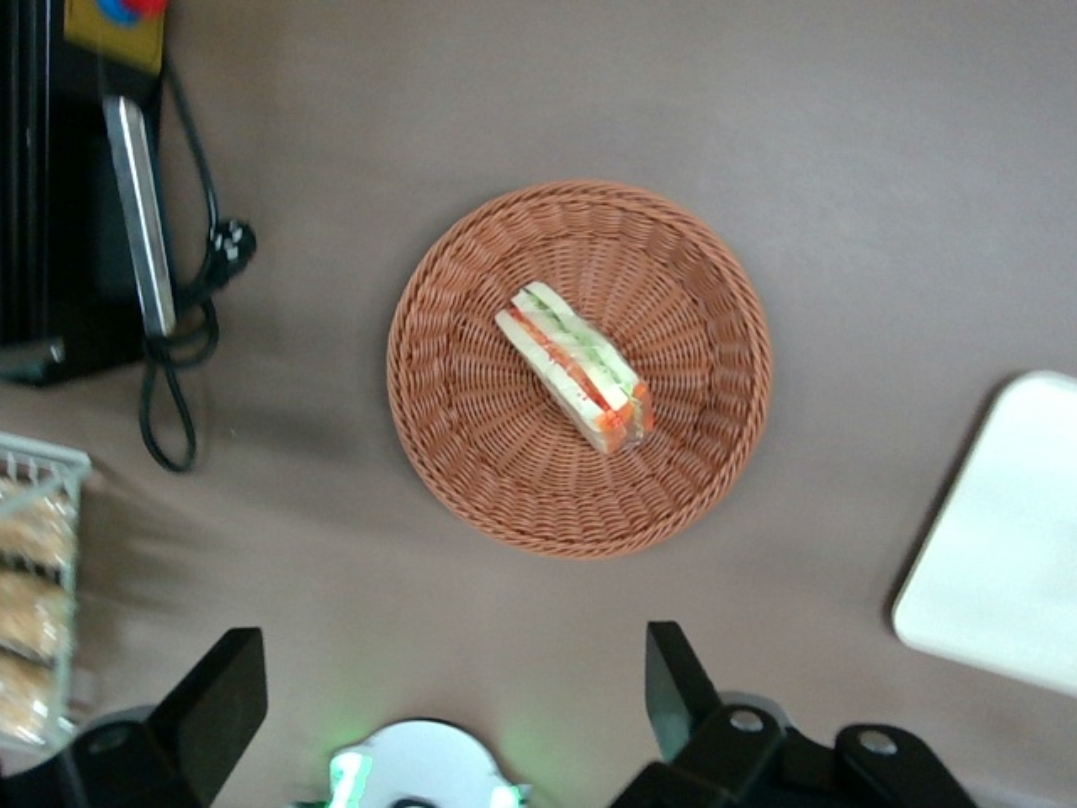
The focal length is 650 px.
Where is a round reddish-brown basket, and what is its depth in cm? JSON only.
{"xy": [487, 457], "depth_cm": 55.5}
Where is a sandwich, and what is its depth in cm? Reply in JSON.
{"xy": [571, 366], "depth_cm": 44.8}
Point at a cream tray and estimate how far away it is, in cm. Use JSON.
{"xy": [1008, 558], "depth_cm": 57.5}
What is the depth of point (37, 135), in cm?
39.8
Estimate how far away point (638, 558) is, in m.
0.59
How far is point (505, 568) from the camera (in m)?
0.60
